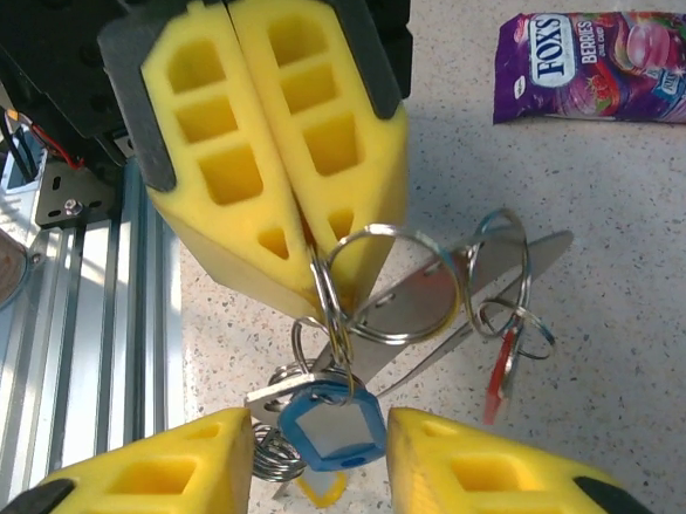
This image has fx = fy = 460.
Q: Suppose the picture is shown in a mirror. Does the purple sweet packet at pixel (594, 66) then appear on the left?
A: yes
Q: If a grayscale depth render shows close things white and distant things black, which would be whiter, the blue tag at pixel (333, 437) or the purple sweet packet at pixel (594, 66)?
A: the blue tag
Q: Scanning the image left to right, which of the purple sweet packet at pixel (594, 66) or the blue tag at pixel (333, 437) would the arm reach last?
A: the purple sweet packet
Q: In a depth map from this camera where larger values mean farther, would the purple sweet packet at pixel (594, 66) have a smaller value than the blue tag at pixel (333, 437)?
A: no
